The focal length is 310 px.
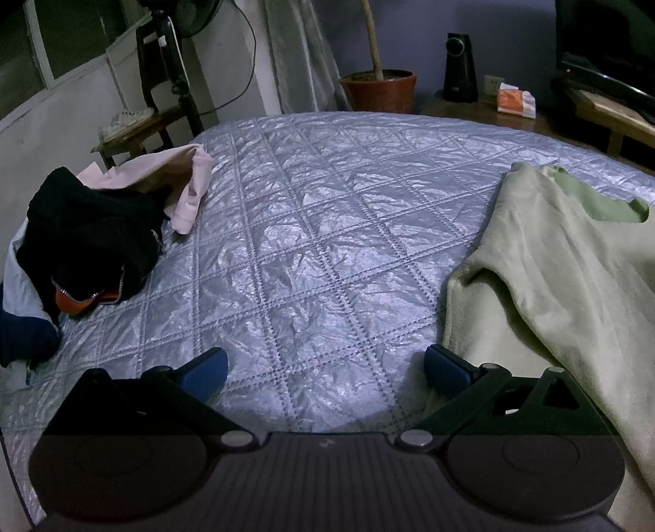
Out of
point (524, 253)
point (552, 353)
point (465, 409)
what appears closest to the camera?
point (465, 409)

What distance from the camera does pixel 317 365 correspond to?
0.167 metres

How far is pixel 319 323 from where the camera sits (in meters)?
0.186

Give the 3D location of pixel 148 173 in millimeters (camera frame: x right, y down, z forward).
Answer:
(-168, -100, 242)

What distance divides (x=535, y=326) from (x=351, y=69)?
4.340 feet

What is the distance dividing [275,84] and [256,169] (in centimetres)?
84.9

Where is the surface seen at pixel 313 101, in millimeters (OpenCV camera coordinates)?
(-46, -632, 958)

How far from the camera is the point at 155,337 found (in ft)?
0.658

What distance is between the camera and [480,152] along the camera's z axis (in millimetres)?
298

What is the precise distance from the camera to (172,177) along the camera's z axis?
0.884 ft

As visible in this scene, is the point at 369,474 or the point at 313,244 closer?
the point at 369,474

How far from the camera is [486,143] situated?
0.311 metres

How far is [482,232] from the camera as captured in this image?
0.702ft

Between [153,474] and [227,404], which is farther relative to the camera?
[227,404]

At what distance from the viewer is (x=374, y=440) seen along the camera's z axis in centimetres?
5.9

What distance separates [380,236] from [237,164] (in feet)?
0.829

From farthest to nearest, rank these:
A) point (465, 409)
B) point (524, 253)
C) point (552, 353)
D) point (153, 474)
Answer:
point (524, 253)
point (552, 353)
point (465, 409)
point (153, 474)

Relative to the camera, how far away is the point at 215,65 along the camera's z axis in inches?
35.53

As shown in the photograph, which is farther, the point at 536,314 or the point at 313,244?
the point at 313,244

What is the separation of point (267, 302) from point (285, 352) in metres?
0.043

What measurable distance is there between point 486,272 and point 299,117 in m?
0.436

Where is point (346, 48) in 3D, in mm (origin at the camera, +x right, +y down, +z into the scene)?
(87, -975, 1023)

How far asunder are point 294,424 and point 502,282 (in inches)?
5.66
